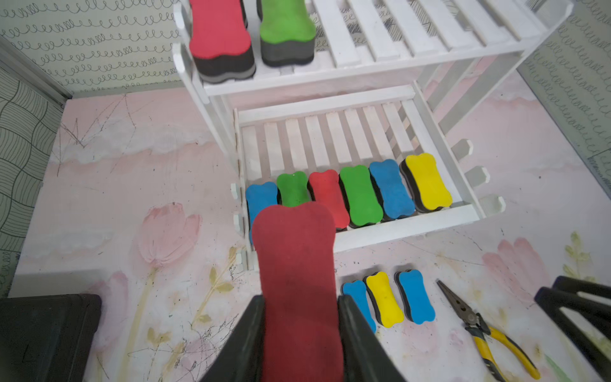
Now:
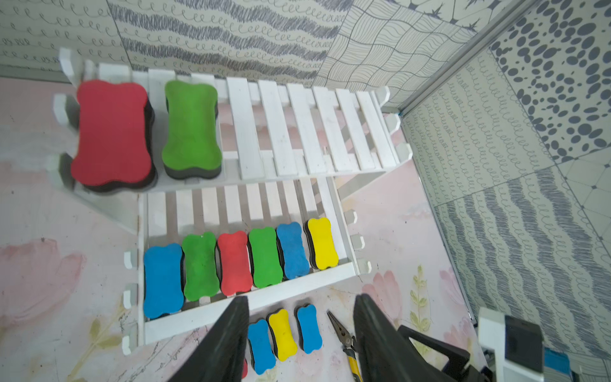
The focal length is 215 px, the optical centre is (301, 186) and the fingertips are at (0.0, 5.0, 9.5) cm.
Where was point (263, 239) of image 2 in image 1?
[355, 177]
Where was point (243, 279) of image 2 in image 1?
[340, 215]
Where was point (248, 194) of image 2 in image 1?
[333, 136]
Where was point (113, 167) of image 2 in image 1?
[220, 41]
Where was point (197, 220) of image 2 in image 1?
[286, 165]
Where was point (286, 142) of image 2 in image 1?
[381, 27]
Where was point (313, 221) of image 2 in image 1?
[412, 158]
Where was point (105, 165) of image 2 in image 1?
[214, 40]
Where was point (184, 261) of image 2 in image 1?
[281, 197]
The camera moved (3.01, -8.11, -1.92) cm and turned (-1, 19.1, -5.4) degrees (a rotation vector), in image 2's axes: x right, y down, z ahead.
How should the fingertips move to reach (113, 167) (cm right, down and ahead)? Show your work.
Match in image 1: (220, 41)
Lens distortion: small
Corrected for the turn = (220, 41) rotated by (1, -19.1, 5.4) degrees = (140, -7)
Parallax in y = -7 − 167 = -174 px
Pixels from centre = -7 − 186 = -193 px
Depth = (focal length × move down − pixels from centre × move ahead) ÷ parallax = (215 × (-8.11) − (-193) × (-1.92)) ÷ (-174) = (-1743.65 − 370.56) ÷ (-174) = -2114.21 ÷ (-174) = 12.2 cm
Right of the camera = (x − centre x) × depth ÷ focal length = (113 − 301) × 12.2 ÷ 215 = -10.7 cm
Down from the camera = (y − centre y) × depth ÷ focal length = (167 − 186) × 12.2 ÷ 215 = -1.1 cm
From the fingertips = (right, down, depth) − fingertips = (-10.7, -1.1, 12.2) − (0.0, 5.0, 9.5) = (-10.7, -6.1, 2.7) cm
If I closed now, would that point be between the fingertips? no
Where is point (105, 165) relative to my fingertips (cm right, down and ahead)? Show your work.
Match in image 1: (214, 40)
Lens distortion: small
Corrected for the turn = (214, 40) rotated by (1, -19.1, 5.4) degrees = (131, -11)
Parallax in y = -11 − 165 = -176 px
Pixels from centre = -11 − 186 = -197 px
Depth = (focal length × move down − pixels from centre × move ahead) ÷ parallax = (215 × (-8.11) − (-197) × (-1.92)) ÷ (-176) = (-1743.65 − 378.24) ÷ (-176) = -2121.89 ÷ (-176) = 12.1 cm
Right of the camera = (x − centre x) × depth ÷ focal length = (105 − 301) × 12.1 ÷ 215 = -11.0 cm
Down from the camera = (y − centre y) × depth ÷ focal length = (165 − 186) × 12.1 ÷ 215 = -1.2 cm
From the fingertips = (right, down, depth) − fingertips = (-11.0, -1.2, 12.1) − (0.0, 5.0, 9.5) = (-11.0, -6.2, 2.6) cm
If I closed now, would that point be between the fingertips? no
